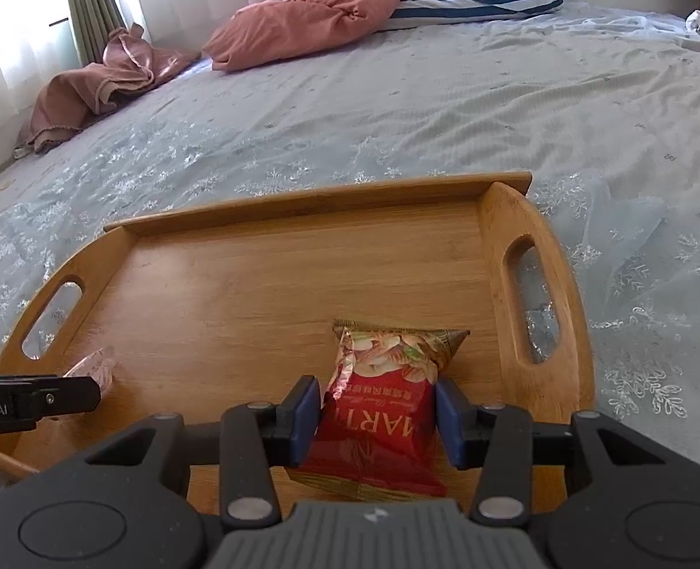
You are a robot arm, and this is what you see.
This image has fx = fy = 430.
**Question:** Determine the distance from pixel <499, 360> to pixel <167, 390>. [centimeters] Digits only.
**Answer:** 17.8

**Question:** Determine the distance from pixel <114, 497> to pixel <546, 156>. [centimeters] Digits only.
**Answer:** 38.6

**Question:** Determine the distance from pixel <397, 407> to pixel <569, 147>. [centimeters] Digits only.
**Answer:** 32.8

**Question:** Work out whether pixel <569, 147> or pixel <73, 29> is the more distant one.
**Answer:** pixel <73, 29>

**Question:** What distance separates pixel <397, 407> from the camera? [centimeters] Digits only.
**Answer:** 13.4

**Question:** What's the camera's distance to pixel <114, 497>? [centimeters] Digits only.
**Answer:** 5.4

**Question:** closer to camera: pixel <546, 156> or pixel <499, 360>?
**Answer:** pixel <499, 360>

